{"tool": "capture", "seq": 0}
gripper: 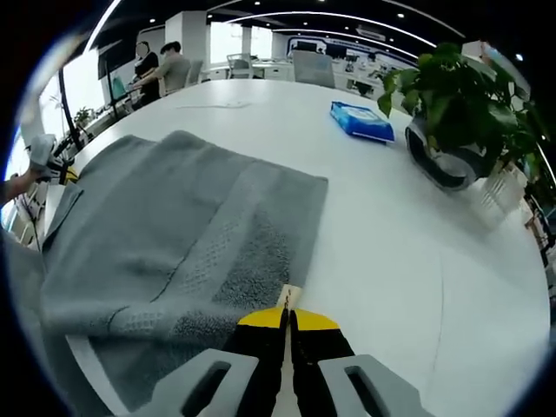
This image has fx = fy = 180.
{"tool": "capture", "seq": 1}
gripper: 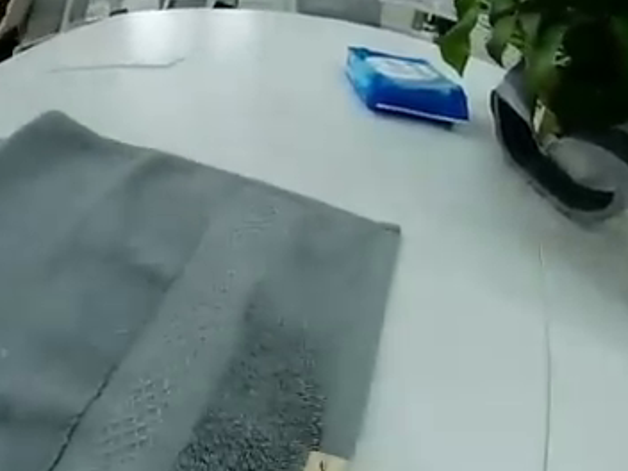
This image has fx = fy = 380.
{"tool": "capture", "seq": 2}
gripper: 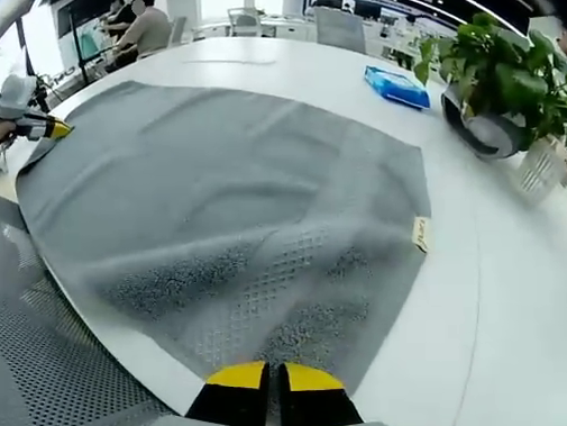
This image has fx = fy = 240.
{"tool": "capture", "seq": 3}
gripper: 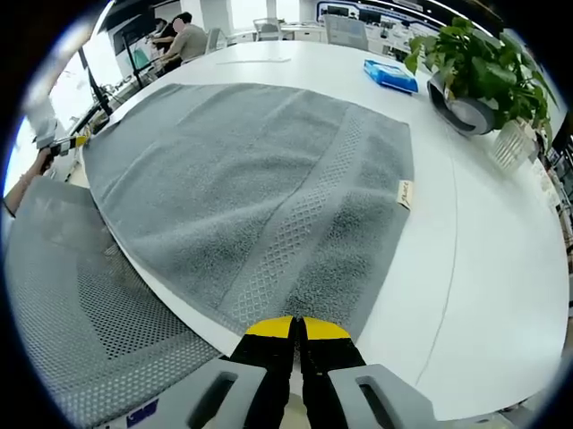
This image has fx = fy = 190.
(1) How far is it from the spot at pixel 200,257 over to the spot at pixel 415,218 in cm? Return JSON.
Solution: {"answer_cm": 19.0}
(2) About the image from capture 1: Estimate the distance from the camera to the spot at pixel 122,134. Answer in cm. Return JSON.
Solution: {"answer_cm": 28.3}
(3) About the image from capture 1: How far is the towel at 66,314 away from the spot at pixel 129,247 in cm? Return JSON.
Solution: {"answer_cm": 4.9}
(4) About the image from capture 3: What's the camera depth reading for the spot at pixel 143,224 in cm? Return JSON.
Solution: {"answer_cm": 15.0}
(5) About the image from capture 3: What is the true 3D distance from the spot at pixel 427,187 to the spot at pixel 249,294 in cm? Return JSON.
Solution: {"answer_cm": 20.4}
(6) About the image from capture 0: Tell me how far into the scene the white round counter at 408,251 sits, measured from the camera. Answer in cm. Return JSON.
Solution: {"answer_cm": 15.4}
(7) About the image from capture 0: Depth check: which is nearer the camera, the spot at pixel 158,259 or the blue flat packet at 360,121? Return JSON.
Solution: {"answer": "spot at pixel 158,259"}
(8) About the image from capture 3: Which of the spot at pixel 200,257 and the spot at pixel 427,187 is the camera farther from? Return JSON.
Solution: {"answer": "spot at pixel 427,187"}
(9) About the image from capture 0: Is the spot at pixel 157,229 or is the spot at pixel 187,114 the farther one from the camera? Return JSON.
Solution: {"answer": "spot at pixel 187,114"}
